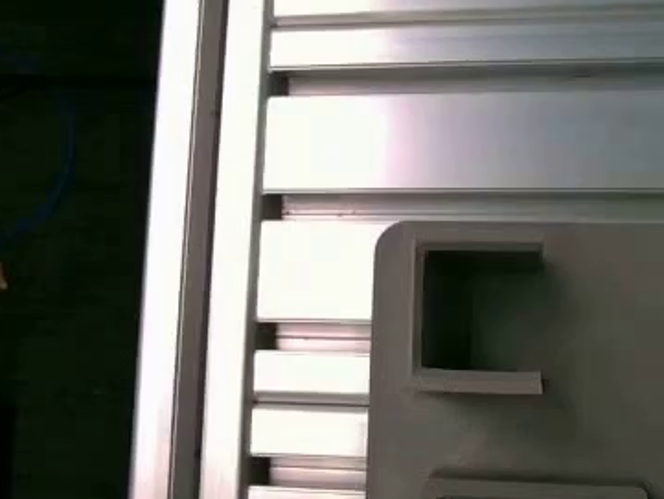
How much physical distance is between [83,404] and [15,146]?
44.1 cm

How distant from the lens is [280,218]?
23.0 cm

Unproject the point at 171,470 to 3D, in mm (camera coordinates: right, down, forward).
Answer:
(-47, 65, 221)

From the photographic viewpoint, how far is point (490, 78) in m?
0.22

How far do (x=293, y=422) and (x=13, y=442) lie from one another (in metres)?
1.14

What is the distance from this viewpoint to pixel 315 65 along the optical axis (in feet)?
0.74

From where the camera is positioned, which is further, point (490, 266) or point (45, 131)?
point (45, 131)

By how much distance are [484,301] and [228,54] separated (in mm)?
108

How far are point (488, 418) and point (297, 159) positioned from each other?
0.10 metres

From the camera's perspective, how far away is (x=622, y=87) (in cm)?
21.0

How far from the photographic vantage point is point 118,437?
119.8cm

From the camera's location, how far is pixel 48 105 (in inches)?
50.36

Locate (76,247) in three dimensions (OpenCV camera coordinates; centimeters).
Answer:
(-41.0, -0.2, 124.2)

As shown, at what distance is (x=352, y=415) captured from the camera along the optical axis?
0.712ft

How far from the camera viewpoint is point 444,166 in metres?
0.21

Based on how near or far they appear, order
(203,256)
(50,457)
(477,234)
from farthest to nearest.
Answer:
(50,457)
(203,256)
(477,234)

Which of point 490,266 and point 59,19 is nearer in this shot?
point 490,266

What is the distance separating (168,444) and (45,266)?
1.11 m

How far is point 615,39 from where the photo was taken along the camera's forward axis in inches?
8.28

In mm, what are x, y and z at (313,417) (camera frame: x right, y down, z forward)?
(-5, 50, 218)

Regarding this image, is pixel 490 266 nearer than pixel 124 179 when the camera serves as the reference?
Yes

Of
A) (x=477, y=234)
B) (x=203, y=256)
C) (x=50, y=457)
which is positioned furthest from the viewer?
(x=50, y=457)
